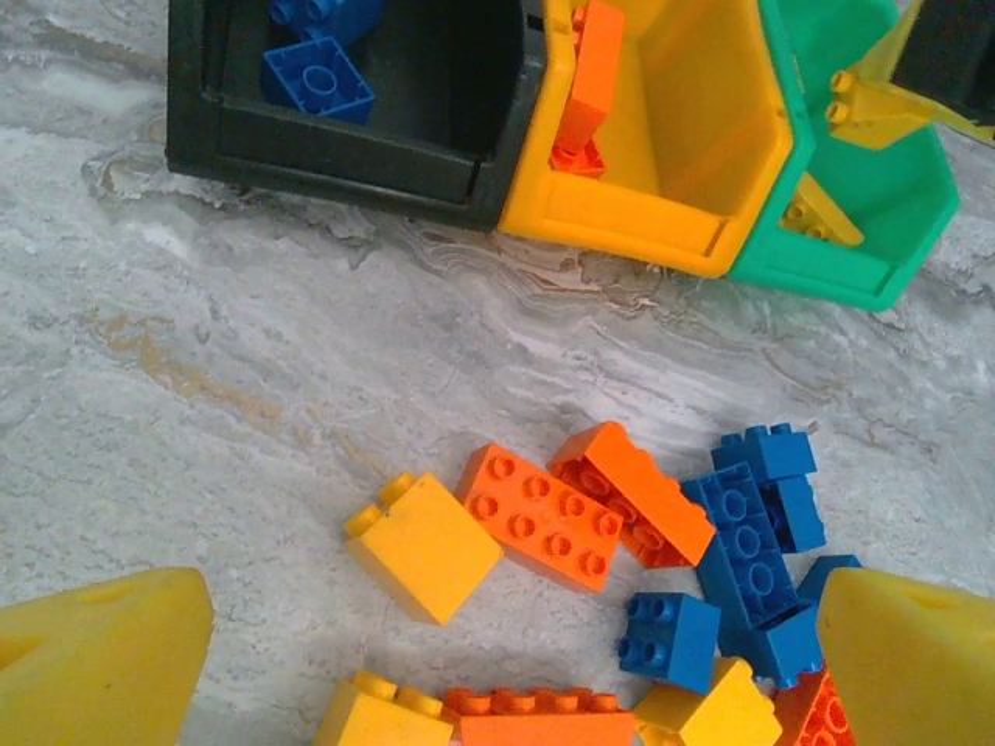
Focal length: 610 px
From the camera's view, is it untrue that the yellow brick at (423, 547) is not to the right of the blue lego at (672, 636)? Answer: no
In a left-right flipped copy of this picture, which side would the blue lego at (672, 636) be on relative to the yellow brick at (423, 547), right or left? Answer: left
